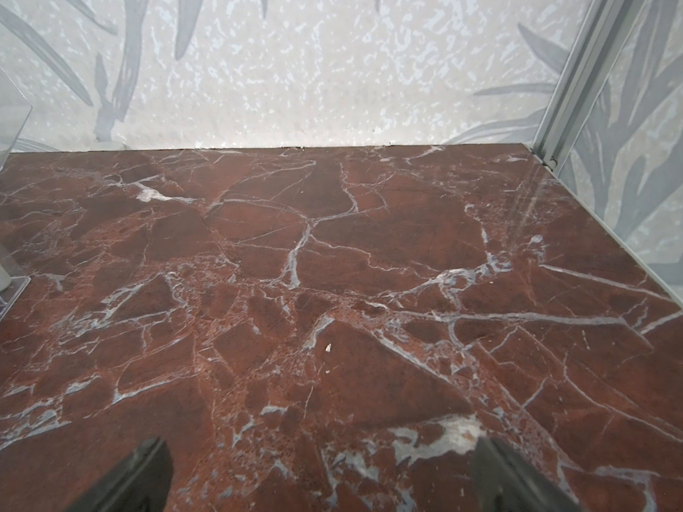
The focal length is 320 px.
Prompt: What's the distance from my viewpoint to the spot at pixel column 235, row 99, in centimetres? Use a full sentence.
Response: The spot at pixel column 235, row 99 lies at roughly 41.6 cm from the camera.

Prompt: How far is the spot at pixel column 344, row 93 from the spot at pixel column 33, row 364, in centimetres? Use a full sentence.
Response: The spot at pixel column 33, row 364 lies at a distance from the spot at pixel column 344, row 93 of about 40.1 cm.

Prompt: Would you say the spot at pixel column 33, row 364 sits under 11 cm away from the camera? (Y/N)
Response: N.

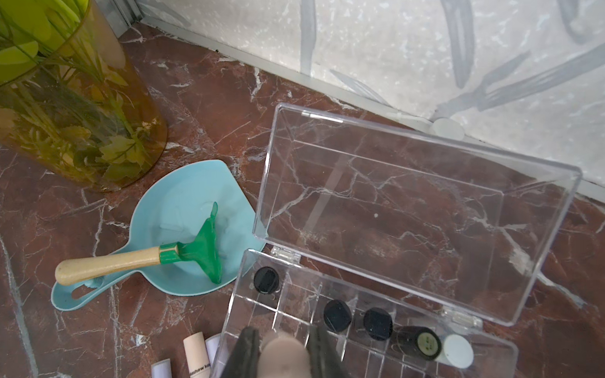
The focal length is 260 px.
Prompt: What's the distance from my viewpoint to the spot at pixel column 50, row 240, in centimetres? Use a full sentence.
Response: The spot at pixel column 50, row 240 lies at roughly 29.5 cm from the camera.

Prompt: How far is the spot at pixel column 134, row 298 from the spot at pixel column 181, row 318, in centimetres? Use a full sentence.
Response: The spot at pixel column 181, row 318 lies at a distance from the spot at pixel column 134, row 298 of about 5.8 cm.

Prompt: Would you say the spot at pixel column 181, row 318 sits under 51 cm away from the camera? (Y/N)
Response: Y.

